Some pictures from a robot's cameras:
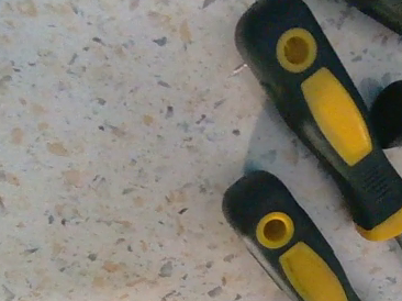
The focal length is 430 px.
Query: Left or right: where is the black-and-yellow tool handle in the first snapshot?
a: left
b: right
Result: b
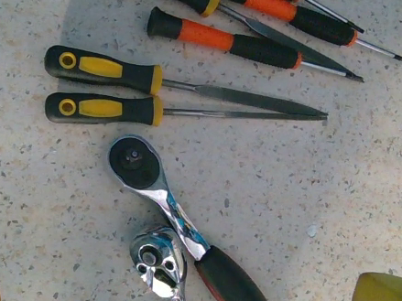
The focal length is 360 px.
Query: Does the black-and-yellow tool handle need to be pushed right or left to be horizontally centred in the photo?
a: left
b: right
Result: b
